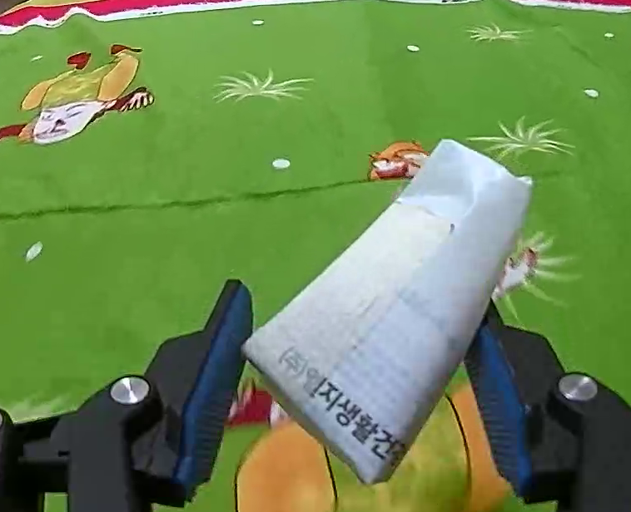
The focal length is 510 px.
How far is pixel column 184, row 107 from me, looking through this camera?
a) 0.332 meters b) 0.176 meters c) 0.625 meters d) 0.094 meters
a) 0.332 meters
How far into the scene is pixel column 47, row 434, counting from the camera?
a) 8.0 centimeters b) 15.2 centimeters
a) 8.0 centimeters
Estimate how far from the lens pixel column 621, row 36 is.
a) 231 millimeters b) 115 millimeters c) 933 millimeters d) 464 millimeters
d) 464 millimeters
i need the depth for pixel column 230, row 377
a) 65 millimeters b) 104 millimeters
b) 104 millimeters
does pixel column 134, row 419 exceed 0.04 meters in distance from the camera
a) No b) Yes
b) Yes
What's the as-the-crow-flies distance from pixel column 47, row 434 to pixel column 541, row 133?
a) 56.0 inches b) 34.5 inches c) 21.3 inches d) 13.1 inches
d) 13.1 inches
